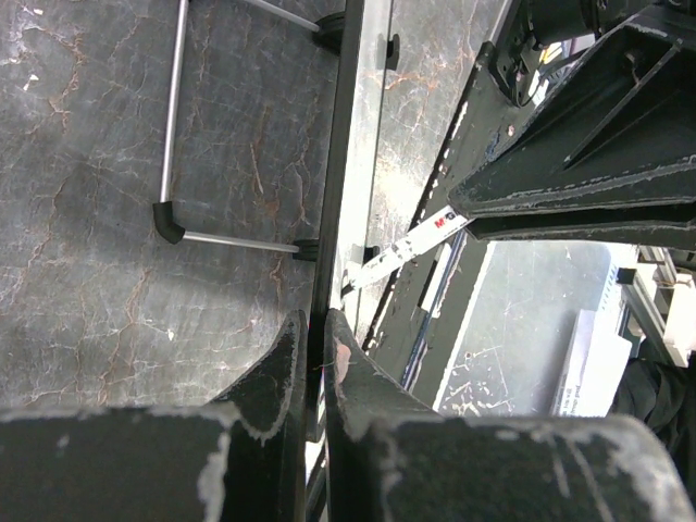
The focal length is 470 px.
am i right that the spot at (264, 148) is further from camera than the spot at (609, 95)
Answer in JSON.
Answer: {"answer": true}
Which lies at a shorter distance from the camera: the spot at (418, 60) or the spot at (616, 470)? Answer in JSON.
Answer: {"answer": "spot at (616, 470)"}
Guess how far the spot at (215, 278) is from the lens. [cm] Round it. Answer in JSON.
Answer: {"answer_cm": 29}
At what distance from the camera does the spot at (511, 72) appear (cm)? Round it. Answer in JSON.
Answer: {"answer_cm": 50}
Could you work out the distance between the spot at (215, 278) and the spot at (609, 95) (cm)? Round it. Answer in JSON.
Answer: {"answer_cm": 23}
